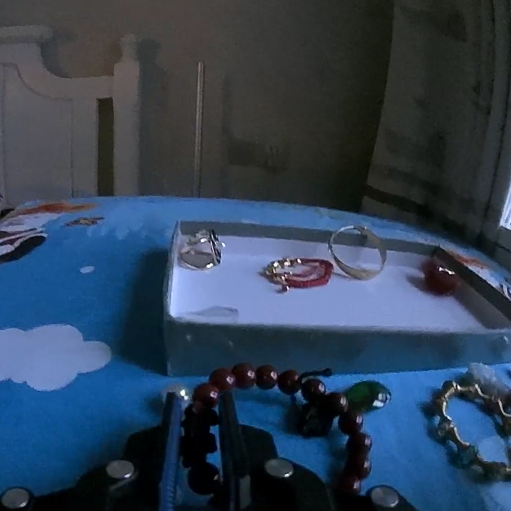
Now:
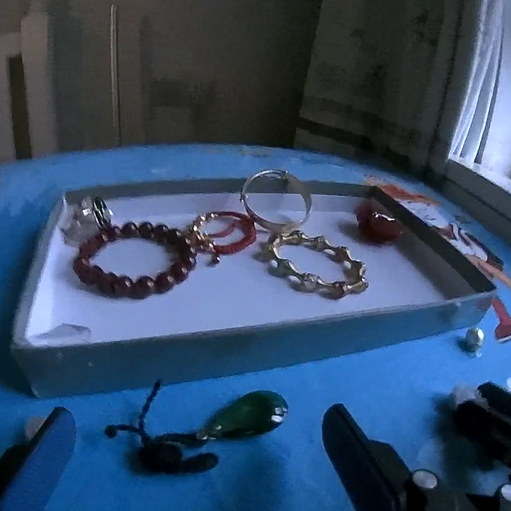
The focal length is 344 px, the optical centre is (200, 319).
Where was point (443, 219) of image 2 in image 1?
[494, 279]
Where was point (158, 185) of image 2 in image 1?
[260, 227]
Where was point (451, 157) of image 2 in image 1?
[502, 224]
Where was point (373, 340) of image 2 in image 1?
[440, 359]
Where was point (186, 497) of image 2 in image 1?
[302, 457]
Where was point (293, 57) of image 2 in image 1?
[361, 126]
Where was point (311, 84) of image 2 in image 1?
[378, 154]
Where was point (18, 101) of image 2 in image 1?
[105, 143]
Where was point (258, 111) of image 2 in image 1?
[327, 178]
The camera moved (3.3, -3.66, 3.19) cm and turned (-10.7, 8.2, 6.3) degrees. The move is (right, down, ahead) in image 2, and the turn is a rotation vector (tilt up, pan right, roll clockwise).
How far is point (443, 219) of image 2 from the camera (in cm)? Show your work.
In image 1: (494, 279)
Lens distortion: too large to triangulate
Estimated depth ≈ 35.5 cm
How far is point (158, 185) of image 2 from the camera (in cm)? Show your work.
In image 1: (260, 227)
Lens distortion: too large to triangulate
Estimated depth ≈ 25.8 cm
